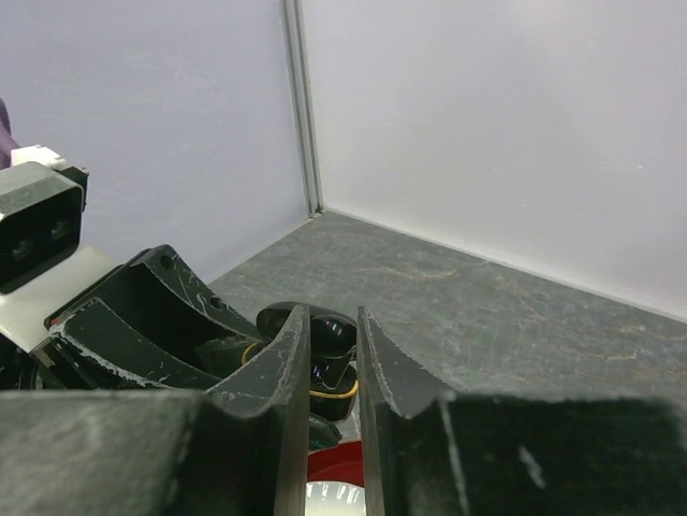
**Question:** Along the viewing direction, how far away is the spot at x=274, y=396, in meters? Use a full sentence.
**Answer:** The spot at x=274, y=396 has a depth from the camera of 0.076 m.

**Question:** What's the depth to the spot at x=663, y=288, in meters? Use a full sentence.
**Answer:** The distance between the lens and the spot at x=663, y=288 is 0.609 m.

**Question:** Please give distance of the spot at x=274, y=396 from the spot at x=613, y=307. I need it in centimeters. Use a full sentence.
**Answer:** The distance separating the spot at x=274, y=396 and the spot at x=613, y=307 is roughly 68.3 cm.

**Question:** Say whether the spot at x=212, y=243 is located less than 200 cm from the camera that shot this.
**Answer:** yes

